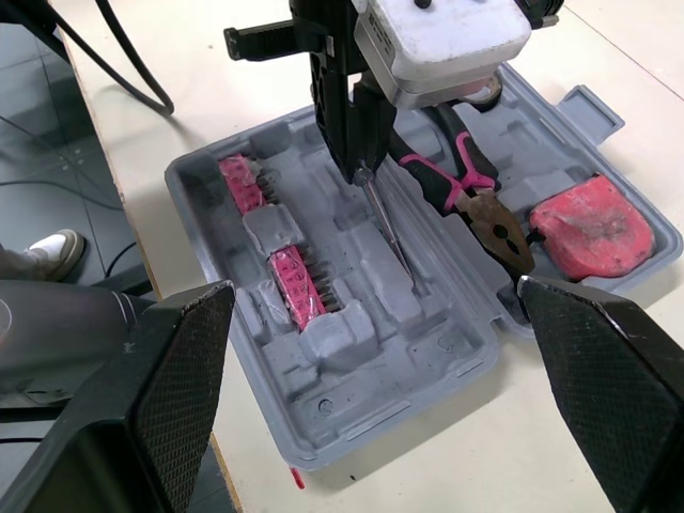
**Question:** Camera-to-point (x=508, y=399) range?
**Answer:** 0.212 m

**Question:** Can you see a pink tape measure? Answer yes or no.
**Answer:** Yes

